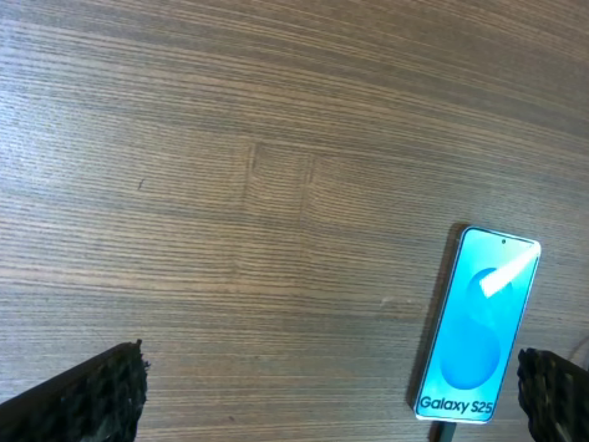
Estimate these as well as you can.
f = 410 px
<question>What distance is the phone from the camera at?
a) 0.629 m
b) 1.339 m
c) 0.295 m</question>
<answer>c)</answer>
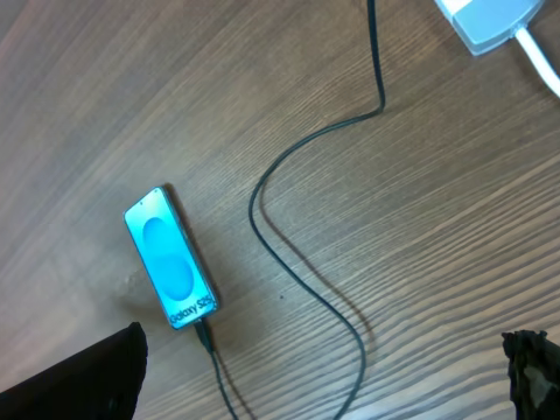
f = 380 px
<question>What distance is the phone from the camera at?
a) 0.078 m
b) 0.231 m
c) 0.135 m
d) 0.397 m</question>
<answer>d)</answer>
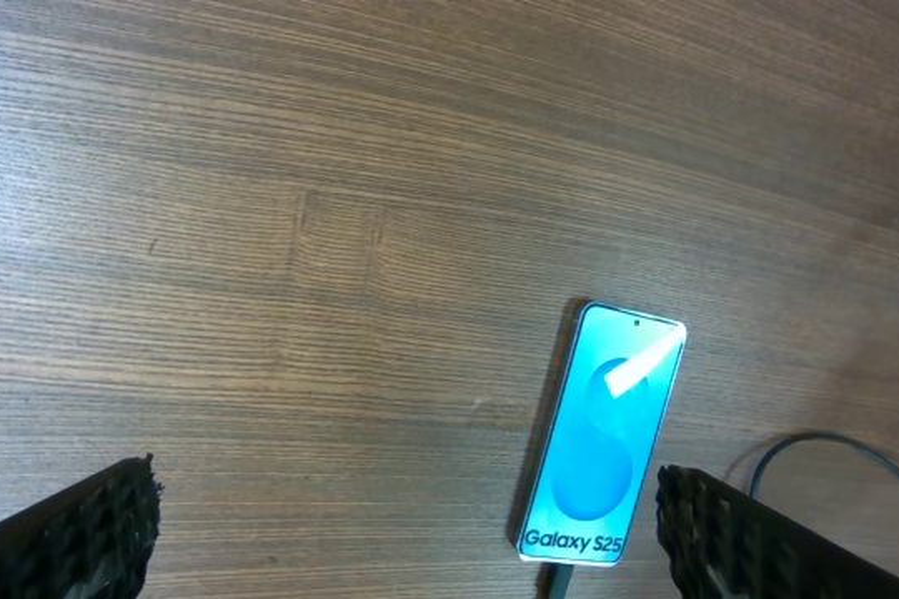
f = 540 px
<question>What distance is the phone from the camera at?
a) 0.161 m
b) 0.542 m
c) 0.295 m
d) 0.996 m</question>
<answer>c)</answer>
